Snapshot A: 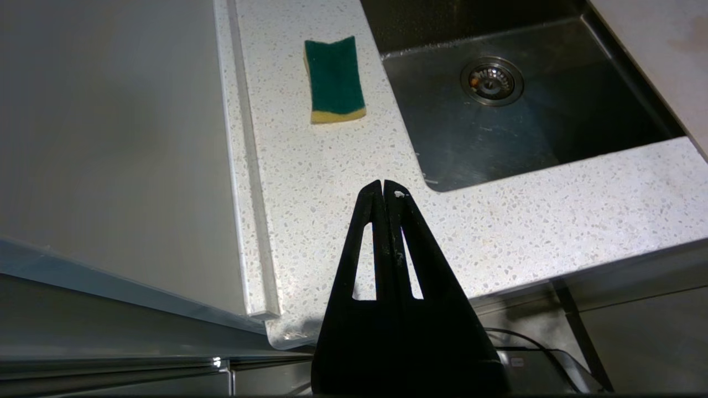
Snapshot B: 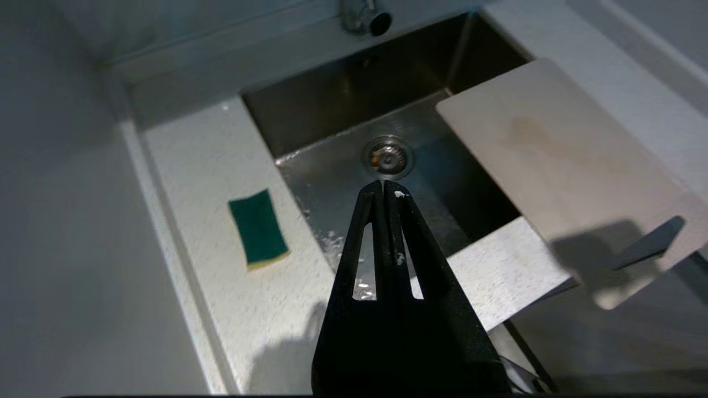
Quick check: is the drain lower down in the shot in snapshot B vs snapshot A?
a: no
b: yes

b: yes

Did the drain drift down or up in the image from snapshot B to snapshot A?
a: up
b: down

a: up

